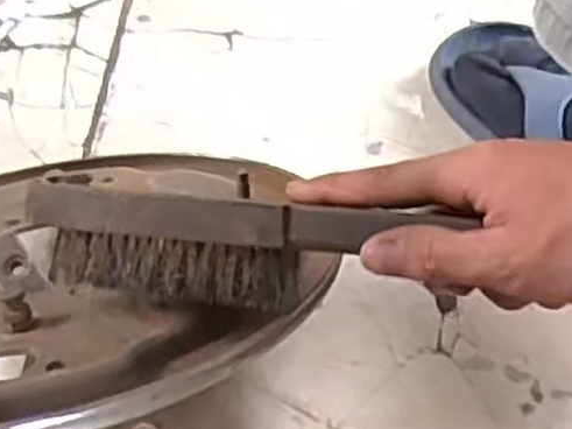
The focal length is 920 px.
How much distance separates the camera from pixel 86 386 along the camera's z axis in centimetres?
35.9

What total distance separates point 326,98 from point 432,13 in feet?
0.375

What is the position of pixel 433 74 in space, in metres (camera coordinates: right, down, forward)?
(0.103, -0.098, 0.650)

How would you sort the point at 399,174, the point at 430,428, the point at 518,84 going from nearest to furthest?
the point at 399,174 → the point at 430,428 → the point at 518,84

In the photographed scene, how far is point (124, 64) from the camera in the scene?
0.663 m

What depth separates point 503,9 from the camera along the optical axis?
0.699 m

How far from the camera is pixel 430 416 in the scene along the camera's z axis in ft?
1.808

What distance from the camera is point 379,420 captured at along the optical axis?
1.800ft

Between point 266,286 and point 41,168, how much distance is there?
0.281 metres

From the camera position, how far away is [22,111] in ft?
2.086

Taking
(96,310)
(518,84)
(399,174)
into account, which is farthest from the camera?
(518,84)

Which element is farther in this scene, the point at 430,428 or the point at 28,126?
the point at 28,126

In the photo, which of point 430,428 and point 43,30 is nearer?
point 430,428

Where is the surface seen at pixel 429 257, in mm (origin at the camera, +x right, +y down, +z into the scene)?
(53, 16, 342)

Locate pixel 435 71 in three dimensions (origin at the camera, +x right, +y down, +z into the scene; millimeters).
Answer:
(104, -99, 650)

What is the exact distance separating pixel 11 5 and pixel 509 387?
0.443m

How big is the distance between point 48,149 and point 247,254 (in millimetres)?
289

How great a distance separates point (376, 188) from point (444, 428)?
0.234 meters

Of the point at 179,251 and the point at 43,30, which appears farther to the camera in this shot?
the point at 43,30

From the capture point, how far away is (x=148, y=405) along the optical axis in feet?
1.130

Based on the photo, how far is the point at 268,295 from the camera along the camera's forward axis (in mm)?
377

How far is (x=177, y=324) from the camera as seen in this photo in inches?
15.21

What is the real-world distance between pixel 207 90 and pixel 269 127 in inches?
2.12
